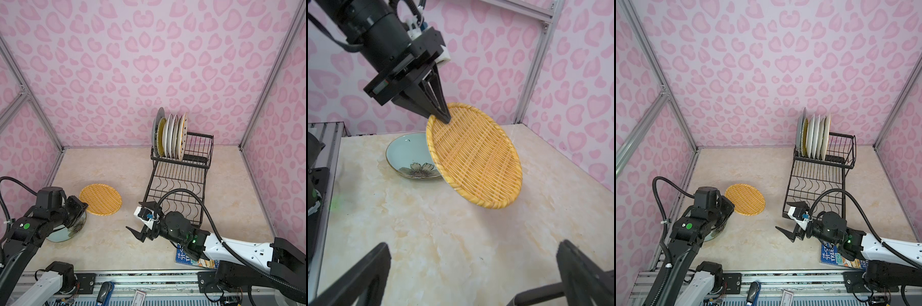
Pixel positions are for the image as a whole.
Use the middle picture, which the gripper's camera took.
Measured left/right from the fingertips, the orange woven-look plate at pixel (475, 156) sits 8 millimetres to the right.
Horizontally, the pale green floral plate at pixel (409, 156) is offset from the gripper to the left.
Ignoring sideways offset, the pale green floral plate at pixel (409, 156) is ahead of the fingertips along the gripper's pointing direction by 358 millimetres.
The orange woven-look plate at pixel (475, 156) lies ahead of the gripper tips, along the gripper axis, by 190 millimetres.
